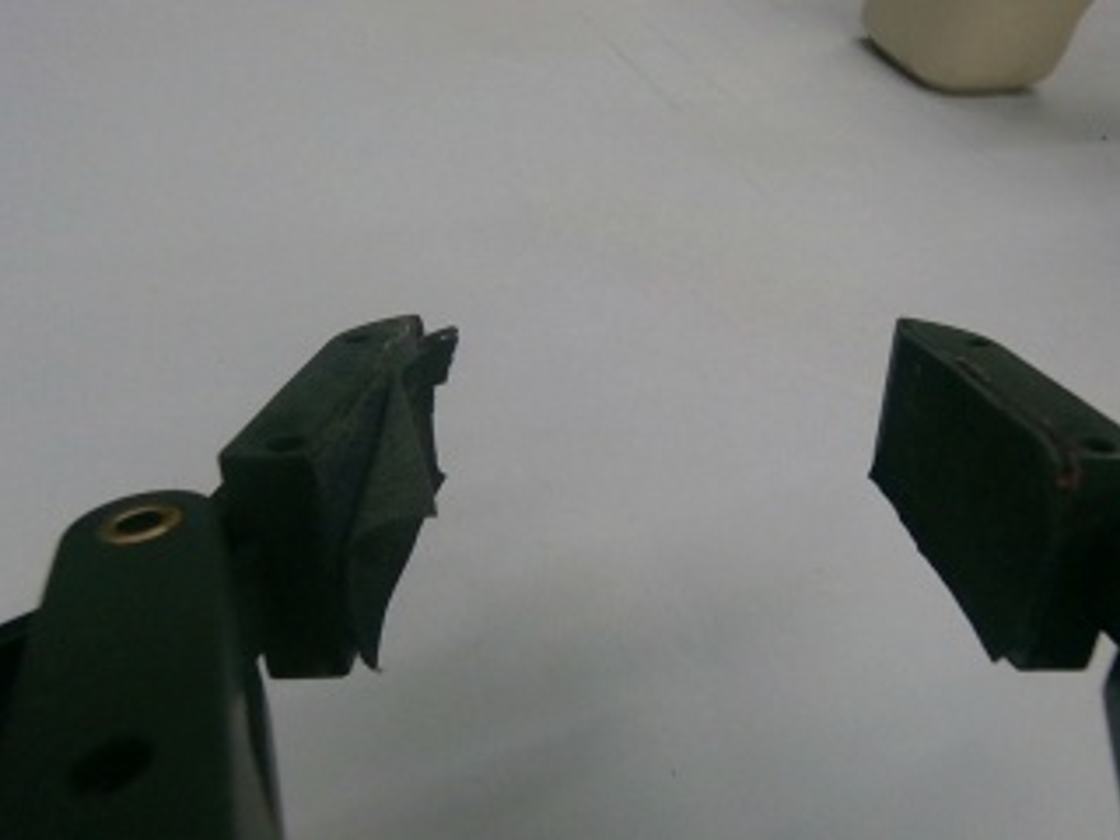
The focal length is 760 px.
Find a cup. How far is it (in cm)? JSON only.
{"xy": [971, 43], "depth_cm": 34.0}
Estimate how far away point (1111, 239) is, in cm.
28.8
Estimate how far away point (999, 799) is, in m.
0.14
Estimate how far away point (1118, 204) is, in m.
0.31
